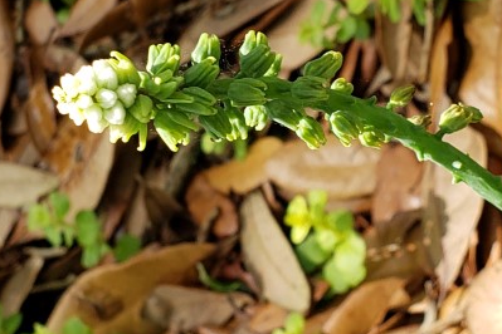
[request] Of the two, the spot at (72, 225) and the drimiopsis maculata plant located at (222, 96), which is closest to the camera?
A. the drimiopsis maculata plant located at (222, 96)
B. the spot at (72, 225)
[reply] A. the drimiopsis maculata plant located at (222, 96)
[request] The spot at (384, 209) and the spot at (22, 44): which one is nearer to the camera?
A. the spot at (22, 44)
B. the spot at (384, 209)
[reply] B. the spot at (384, 209)
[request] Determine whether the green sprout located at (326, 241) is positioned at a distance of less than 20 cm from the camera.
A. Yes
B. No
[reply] B. No
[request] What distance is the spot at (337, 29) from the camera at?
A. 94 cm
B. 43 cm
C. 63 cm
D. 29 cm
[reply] B. 43 cm
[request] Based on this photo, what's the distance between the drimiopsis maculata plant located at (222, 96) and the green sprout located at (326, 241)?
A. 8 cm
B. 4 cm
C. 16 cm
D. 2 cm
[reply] C. 16 cm
